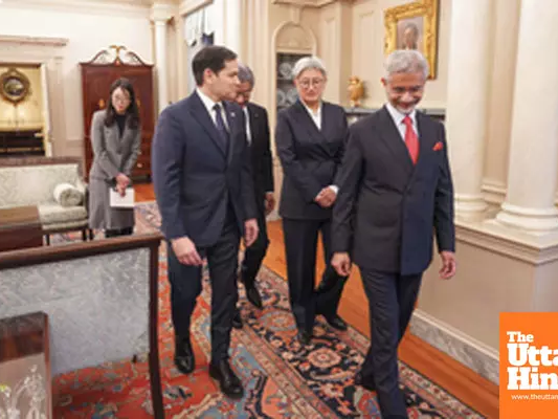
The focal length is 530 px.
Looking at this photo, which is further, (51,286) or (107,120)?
(107,120)

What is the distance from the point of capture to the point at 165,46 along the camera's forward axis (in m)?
9.58

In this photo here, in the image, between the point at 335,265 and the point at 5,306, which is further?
the point at 335,265

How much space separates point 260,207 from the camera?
3342mm

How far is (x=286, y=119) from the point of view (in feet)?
9.30

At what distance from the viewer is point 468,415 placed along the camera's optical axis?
7.66 feet

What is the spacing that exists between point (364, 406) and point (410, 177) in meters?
1.09

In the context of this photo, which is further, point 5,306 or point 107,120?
point 107,120

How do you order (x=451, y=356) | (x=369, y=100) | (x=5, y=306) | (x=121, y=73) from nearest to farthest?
(x=5, y=306), (x=451, y=356), (x=369, y=100), (x=121, y=73)

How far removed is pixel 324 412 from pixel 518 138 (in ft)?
5.44

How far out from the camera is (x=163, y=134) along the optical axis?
222 centimetres

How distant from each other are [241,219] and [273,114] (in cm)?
405

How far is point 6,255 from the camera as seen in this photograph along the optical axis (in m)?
1.74

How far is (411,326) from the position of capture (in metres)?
3.20

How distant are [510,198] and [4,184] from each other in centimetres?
413

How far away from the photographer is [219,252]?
7.99 ft

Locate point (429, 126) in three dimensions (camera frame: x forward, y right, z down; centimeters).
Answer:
(208, 60, -33)

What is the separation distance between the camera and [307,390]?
2.53 m

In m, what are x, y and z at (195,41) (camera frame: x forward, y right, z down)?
(8.99, -1.42, -2.86)

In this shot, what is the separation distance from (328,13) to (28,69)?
8459mm

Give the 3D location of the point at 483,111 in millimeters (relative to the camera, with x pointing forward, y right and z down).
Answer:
(3020, 1181, -566)

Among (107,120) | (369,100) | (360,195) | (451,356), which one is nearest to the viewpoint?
(360,195)

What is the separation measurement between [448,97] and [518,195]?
781 millimetres
